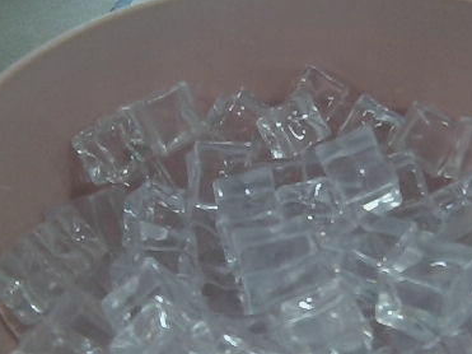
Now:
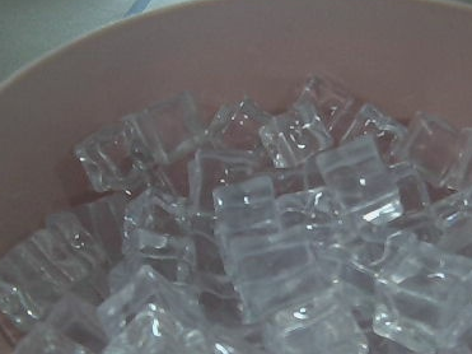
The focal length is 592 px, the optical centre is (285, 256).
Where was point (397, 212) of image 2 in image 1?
[396, 201]
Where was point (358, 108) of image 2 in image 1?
[355, 99]
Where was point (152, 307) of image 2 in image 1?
[158, 299]
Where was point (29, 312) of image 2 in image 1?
[33, 306]
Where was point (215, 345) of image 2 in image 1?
[223, 336]
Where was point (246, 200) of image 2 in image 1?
[246, 191]
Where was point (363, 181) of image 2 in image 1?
[362, 171]
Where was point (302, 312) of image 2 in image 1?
[308, 302]
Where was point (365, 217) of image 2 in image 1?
[365, 206]
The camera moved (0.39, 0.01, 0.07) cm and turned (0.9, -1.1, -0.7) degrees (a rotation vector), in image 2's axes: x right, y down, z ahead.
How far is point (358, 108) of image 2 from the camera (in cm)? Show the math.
In image 1: (355, 99)
Lens distortion: small
Without the rotation = (355, 99) rotated by (-0.9, 1.1, 0.7) degrees = (368, 109)
Disparity in x = 368 - 358 = 10 px
Pixels from centre = 368 - 285 = 83 px
Depth = (focal length * move right - pixels from centre * move ahead) / disparity = (592 * 0.39 - 83 * 0.07) / 10 = (230.88 - 5.81) / 10 = 225.07 / 10 = 22.5 cm
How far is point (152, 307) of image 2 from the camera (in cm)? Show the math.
In image 1: (158, 299)
Lens distortion: small
Without the rotation = (158, 299) rotated by (-0.9, 1.1, 0.7) degrees = (169, 307)
Disparity in x = 169 - 152 = 17 px
Pixels from centre = 169 - 285 = -116 px
Depth = (focal length * move right - pixels from centre * move ahead) / disparity = (592 * 0.39 - (-116) * 0.07) / 17 = (230.88 - (-8.12)) / 17 = 239 / 17 = 14.1 cm
